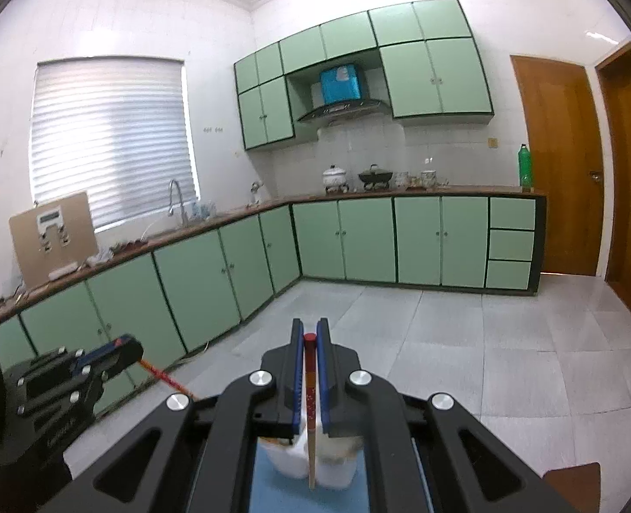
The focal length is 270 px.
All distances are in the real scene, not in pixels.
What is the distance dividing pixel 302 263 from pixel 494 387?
1.94 m

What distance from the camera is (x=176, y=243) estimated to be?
139.9 cm

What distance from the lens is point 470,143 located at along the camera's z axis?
1.85 metres

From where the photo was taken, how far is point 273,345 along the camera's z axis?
159.3cm

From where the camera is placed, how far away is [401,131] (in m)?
2.13

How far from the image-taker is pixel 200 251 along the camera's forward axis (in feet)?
5.05

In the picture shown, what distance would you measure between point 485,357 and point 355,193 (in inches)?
59.97

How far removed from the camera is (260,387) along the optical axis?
0.07 metres

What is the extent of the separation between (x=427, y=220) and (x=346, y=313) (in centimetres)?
89.4

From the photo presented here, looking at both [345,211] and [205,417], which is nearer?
[205,417]

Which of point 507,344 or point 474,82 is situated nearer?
point 507,344

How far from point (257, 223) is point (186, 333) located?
97.4 cm

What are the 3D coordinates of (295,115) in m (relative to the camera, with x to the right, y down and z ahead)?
(-0.177, -1.302, 2.204)

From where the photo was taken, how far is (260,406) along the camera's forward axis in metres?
0.07

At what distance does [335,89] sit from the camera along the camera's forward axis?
1997 millimetres

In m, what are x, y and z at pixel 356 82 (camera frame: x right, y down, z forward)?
(0.357, -1.495, 1.912)

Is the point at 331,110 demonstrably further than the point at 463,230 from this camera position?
Yes

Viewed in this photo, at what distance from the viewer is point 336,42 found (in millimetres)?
1679

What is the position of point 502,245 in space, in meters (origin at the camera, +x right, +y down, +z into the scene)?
(1.329, -0.089, 1.551)

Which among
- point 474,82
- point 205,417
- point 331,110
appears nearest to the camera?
point 205,417

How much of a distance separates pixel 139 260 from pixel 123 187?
0.77 meters

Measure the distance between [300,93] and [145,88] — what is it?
4.757 feet

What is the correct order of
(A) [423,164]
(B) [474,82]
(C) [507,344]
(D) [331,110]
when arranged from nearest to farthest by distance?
(C) [507,344]
(B) [474,82]
(D) [331,110]
(A) [423,164]
